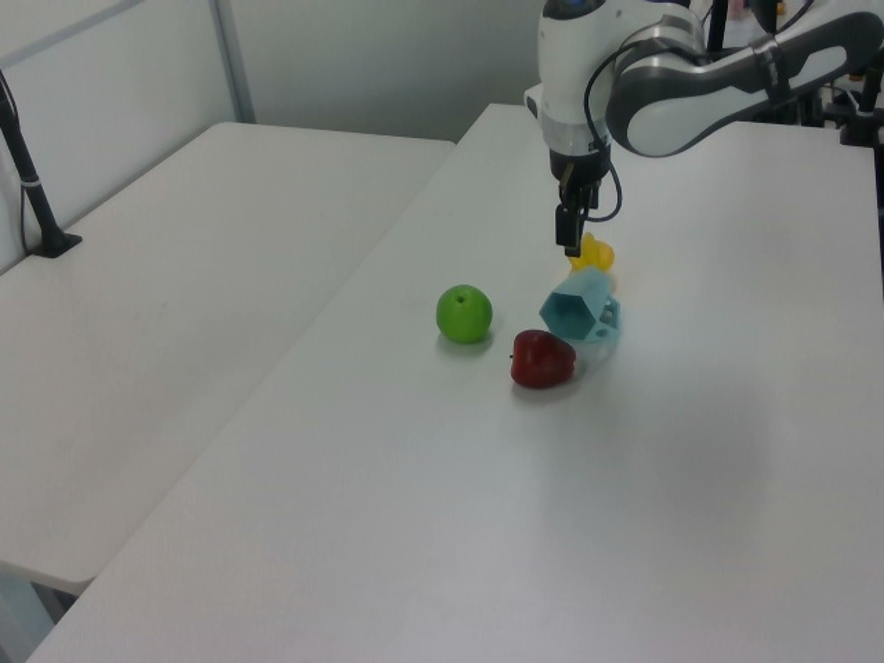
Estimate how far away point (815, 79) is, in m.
0.797
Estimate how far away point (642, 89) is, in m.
0.821
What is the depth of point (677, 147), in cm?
85.0
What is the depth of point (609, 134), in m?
0.977
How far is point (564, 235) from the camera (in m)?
1.071
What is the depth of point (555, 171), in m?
1.033
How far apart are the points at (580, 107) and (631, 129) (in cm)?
10.8
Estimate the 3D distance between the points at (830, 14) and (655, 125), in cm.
17.9
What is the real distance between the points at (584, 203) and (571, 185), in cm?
4.1
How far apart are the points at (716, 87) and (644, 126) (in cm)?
7.4
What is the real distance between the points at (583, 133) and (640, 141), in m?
0.120
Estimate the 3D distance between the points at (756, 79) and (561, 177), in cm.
28.3
